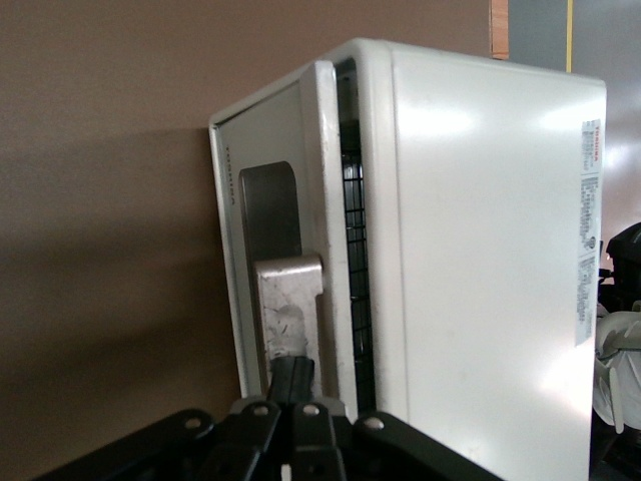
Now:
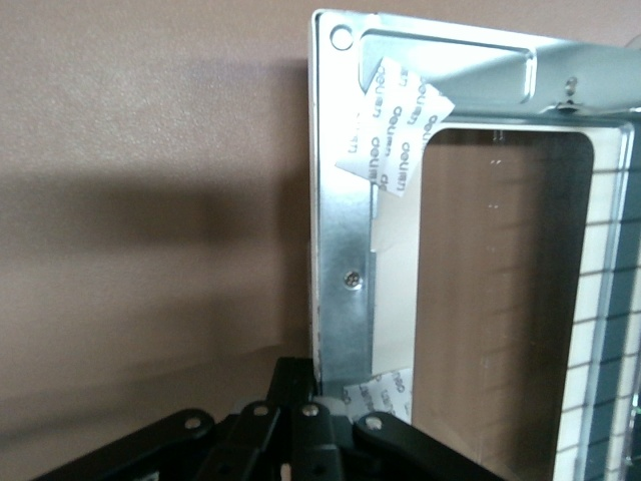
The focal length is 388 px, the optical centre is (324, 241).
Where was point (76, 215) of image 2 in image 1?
out of view
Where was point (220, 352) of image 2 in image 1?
out of view
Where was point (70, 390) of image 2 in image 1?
out of view
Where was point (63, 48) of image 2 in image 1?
out of view
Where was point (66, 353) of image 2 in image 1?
out of view
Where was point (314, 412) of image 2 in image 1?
on the gripper
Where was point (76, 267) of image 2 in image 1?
out of view
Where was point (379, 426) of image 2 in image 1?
on the gripper
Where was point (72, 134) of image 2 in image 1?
out of view
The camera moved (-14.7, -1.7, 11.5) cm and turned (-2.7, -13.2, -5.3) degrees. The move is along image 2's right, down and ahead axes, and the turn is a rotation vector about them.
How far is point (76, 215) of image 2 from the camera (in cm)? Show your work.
Same point in image 1: out of view, so can't triangulate
Depth by eye ≈ 13.3 cm
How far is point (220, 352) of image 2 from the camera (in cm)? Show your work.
Same point in image 1: out of view, so can't triangulate
Depth by eye ≈ 16.0 cm
